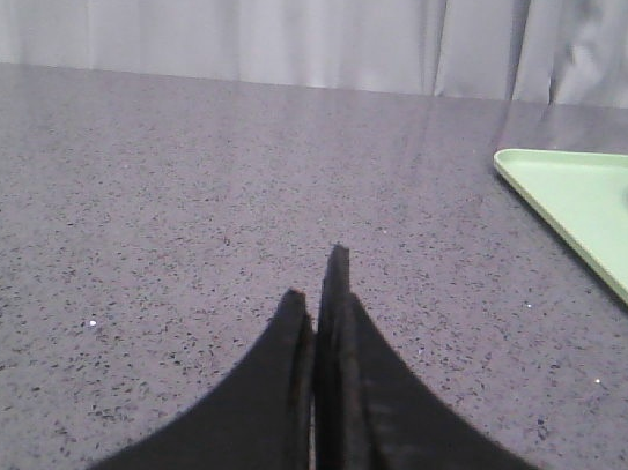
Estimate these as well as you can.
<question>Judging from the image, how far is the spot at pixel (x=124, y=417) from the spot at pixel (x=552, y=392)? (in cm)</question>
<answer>approx. 17.9 cm</answer>
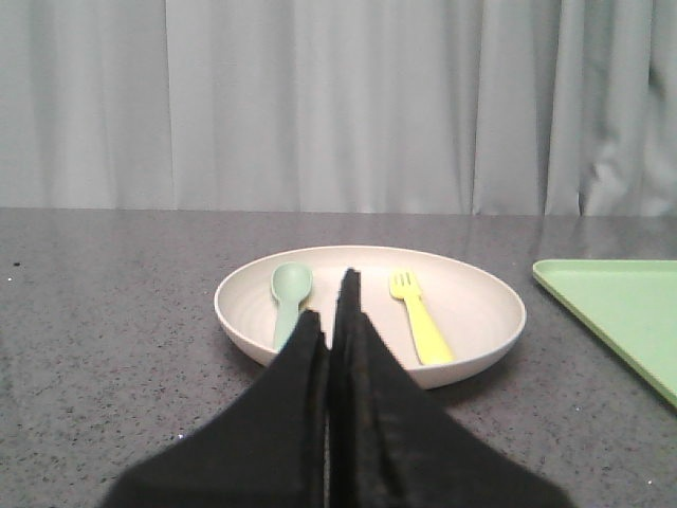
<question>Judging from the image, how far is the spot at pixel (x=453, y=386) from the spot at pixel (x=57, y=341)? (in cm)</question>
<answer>approx. 27.5 cm</answer>
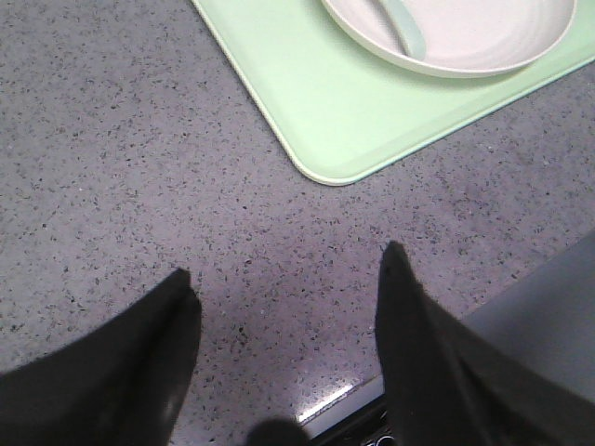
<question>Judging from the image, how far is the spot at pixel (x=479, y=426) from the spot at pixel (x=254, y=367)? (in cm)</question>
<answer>approx. 21.1 cm</answer>
